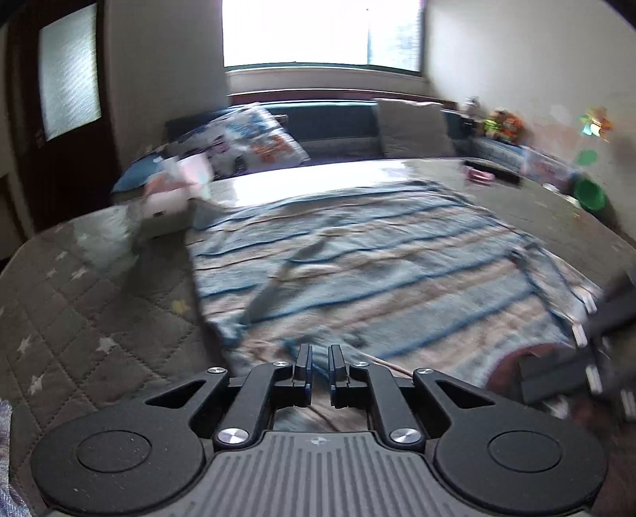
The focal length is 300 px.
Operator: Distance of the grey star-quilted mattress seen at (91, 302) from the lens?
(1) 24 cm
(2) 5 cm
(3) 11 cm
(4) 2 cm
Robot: 1
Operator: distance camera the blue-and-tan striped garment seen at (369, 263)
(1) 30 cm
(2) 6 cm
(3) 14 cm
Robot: 1
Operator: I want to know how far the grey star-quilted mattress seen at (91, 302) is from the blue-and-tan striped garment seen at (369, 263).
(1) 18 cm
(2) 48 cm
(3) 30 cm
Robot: 3
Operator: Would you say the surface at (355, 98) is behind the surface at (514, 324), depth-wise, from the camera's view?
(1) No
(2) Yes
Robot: 2
